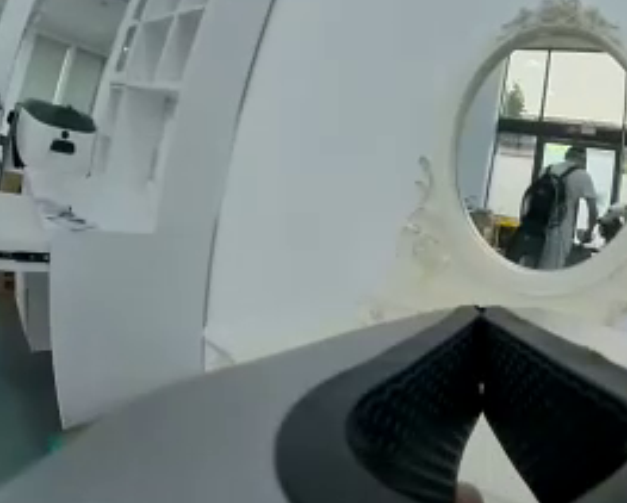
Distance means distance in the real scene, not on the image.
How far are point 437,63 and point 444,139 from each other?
214mm

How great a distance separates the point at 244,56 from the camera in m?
1.316

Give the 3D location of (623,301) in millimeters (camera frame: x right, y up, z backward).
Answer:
(564, -142, -542)

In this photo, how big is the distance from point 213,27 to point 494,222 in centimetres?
116.3

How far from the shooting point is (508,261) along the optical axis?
0.747 m

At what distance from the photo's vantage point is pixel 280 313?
1.254 m

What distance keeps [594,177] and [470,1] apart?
56.9 cm

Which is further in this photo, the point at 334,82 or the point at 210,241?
the point at 210,241

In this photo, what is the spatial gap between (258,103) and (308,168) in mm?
384

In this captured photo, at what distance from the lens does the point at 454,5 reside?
750 mm

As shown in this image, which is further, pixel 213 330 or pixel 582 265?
pixel 213 330

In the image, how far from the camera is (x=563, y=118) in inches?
24.82

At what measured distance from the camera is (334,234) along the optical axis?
106.3 cm

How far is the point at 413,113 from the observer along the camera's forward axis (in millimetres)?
854

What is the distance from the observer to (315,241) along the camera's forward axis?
1120 millimetres

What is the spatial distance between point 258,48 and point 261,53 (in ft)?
0.109

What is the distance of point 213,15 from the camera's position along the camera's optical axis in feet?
3.871

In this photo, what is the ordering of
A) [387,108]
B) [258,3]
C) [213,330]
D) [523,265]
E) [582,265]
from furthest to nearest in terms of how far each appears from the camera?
[213,330], [258,3], [387,108], [523,265], [582,265]

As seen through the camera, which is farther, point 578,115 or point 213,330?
point 213,330

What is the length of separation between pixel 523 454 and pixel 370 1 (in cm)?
118.6

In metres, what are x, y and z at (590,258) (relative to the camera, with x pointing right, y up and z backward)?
(0.533, -0.050, -0.594)

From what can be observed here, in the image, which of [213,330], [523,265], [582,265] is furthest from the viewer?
[213,330]

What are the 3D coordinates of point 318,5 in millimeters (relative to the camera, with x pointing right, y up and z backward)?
(-45, 830, -1109)
